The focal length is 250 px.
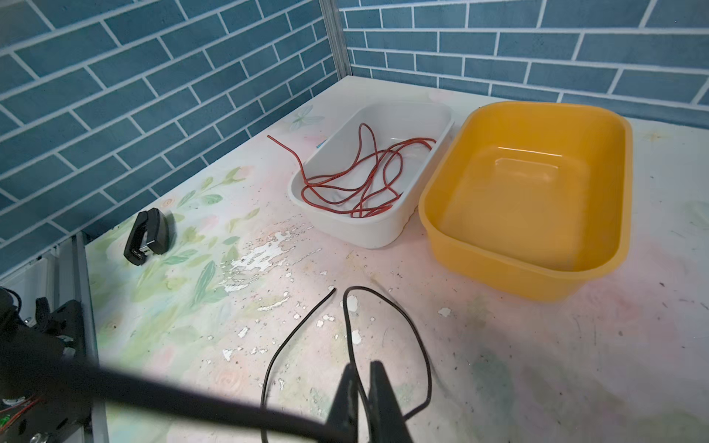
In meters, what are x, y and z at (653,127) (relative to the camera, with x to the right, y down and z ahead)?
(0.404, -0.137, 0.344)

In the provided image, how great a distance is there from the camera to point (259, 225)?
39.5cm

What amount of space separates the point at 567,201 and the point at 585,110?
4.02 inches

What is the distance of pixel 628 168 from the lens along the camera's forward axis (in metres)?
0.228

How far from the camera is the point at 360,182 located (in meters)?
0.399

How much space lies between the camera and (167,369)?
10.93 inches

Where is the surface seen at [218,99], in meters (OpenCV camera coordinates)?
(-0.327, -0.285, 0.572)

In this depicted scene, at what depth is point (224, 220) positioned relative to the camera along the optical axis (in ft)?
1.384

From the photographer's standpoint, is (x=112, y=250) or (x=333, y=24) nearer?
(x=112, y=250)

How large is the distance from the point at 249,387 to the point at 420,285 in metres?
0.200

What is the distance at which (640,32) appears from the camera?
0.337 metres

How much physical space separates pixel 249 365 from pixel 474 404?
0.216 metres

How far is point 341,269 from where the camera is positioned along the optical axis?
309 mm

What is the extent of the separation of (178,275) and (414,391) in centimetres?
35.4

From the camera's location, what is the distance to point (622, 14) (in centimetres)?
33.8

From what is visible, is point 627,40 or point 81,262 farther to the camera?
point 81,262

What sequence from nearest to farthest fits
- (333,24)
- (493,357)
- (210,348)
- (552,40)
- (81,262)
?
(493,357) → (210,348) → (552,40) → (81,262) → (333,24)
